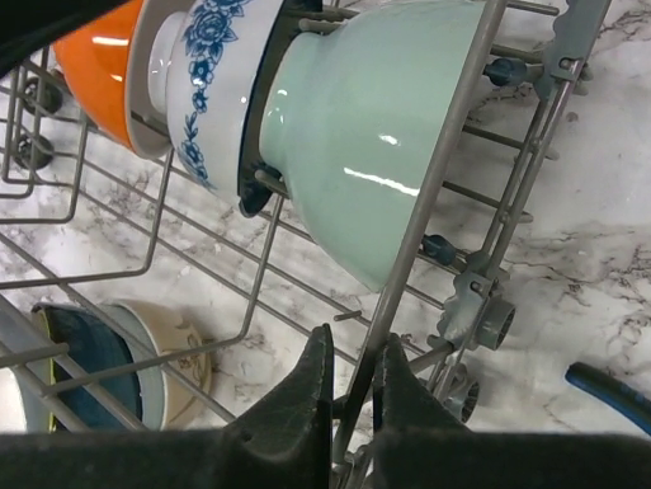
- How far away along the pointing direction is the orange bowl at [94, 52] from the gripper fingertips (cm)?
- 16.0 cm
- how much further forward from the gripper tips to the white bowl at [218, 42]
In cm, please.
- 10.8 cm
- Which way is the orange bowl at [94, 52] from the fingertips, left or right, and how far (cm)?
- Left 13.6 cm
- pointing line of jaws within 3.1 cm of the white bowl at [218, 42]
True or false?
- False
